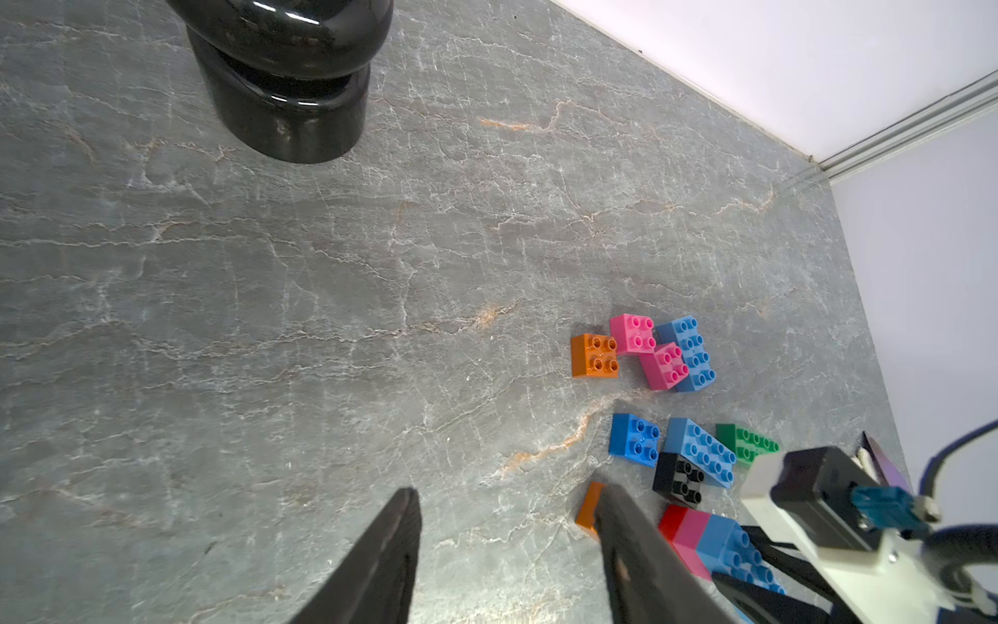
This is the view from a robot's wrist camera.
Question: Which sideways direction is toward the pink brick located at (632, 328) for the gripper, left or right?
Answer: Right

Question: Taking the glossy black pot located at (282, 55) as the reference point, is the orange brick located at (594, 349) to the right or to the left in the picture?
Answer: Right

Question: The glossy black pot located at (282, 55) won't move. To reach it, does the orange brick located at (594, 349) go up or down in the image?
Answer: Up

Question: Is the pink brick located at (632, 328) farther from the camera or closer to it than the glossy black pot located at (282, 55)?
Answer: Farther

Question: in the photo, does the pink brick located at (632, 328) have to go down or up to get to the glossy black pot located at (282, 55)?
Answer: Up

Question: The glossy black pot located at (282, 55) is the target. Does the orange brick located at (594, 349) need to go farther from the camera or closer to it to reach it? Answer with one word.
Answer: Closer

